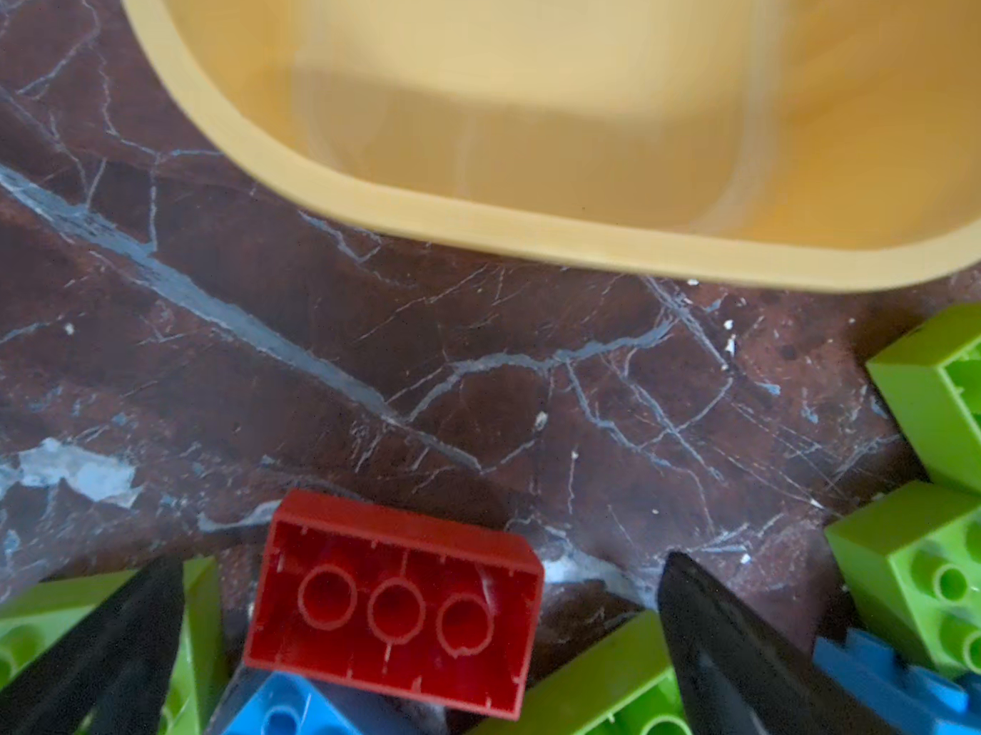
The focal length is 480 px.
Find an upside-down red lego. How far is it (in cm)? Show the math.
Pixel: (394, 600)
Edge pixels: (260, 575), (535, 631)
Size in pixels = √((535 - 260)² + (631 - 575)²) = 281 px
Real size ≈ 6.5 cm
Distance from the camera = focal length × real size / size in pixels = 480 × 6.5 / 281 = 11.1 cm
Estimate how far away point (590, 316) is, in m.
0.138
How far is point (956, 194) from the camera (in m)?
0.082
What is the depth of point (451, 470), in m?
0.134
